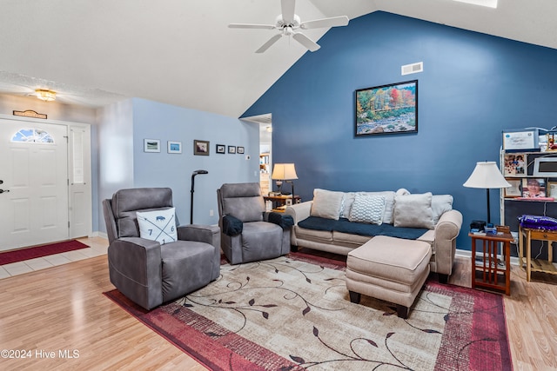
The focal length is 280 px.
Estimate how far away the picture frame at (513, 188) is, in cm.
337.9
